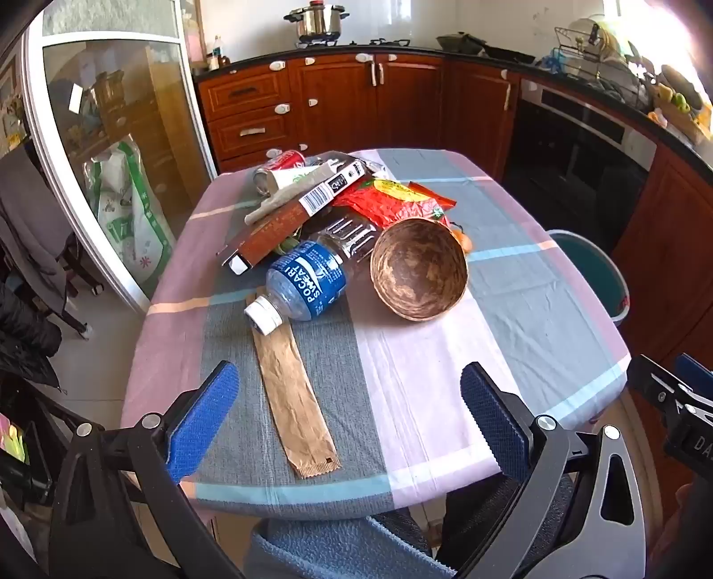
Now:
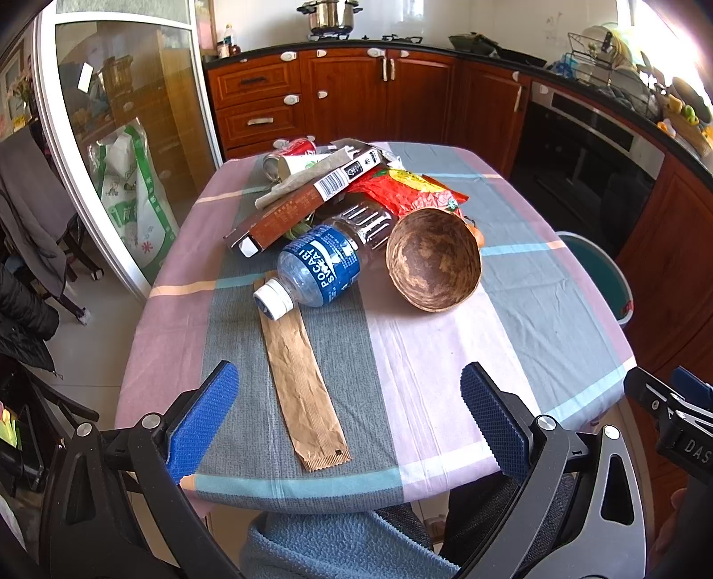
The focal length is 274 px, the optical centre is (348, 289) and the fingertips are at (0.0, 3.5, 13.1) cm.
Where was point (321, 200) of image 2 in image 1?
[306, 215]
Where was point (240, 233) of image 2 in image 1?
[230, 250]
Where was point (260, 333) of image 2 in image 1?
[253, 347]
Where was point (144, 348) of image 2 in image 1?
[144, 364]
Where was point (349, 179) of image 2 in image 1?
[333, 193]
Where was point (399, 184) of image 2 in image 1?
[383, 195]
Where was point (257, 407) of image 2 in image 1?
[251, 418]
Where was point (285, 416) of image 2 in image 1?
[278, 427]
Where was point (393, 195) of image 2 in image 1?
[377, 207]
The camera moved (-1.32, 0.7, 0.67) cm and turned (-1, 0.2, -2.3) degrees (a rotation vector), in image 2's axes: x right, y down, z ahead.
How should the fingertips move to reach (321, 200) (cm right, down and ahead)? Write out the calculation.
Match in image 1: (306, 215)
Lens distortion: small
Corrected for the turn = (306, 215) rotated by (1, -0.2, 2.3) degrees = (308, 208)
Disparity in x = 308 − 321 = -13 px
Pixels from centre = 308 − 348 = -40 px
Depth = (focal length × move right − pixels from centre × move ahead) / disparity = (274 × (-1.32) − (-40) × 0.67) / (-13) = (-361.68 − (-26.8)) / (-13) = -334.88 / (-13) = 25.8 cm
Right of the camera ≈ -2.7 cm
Down from the camera ≈ -8.7 cm
From the fingertips = (right, down, depth) − fingertips = (-2.7, -8.7, 25.8) − (0.0, 3.5, 13.1) = (-2.7, -12.2, 12.7) cm
Between the fingers? no
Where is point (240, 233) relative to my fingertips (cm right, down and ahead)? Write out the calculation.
Match in image 1: (230, 250)
Lens distortion: too large to triangulate
Estimated depth ≈ 25.6 cm
Right of the camera ≈ -10.8 cm
Down from the camera ≈ -5.7 cm
From the fingertips = (right, down, depth) − fingertips = (-10.8, -5.7, 25.6) − (0.0, 3.5, 13.1) = (-10.8, -9.2, 12.5) cm
Between the fingers? no
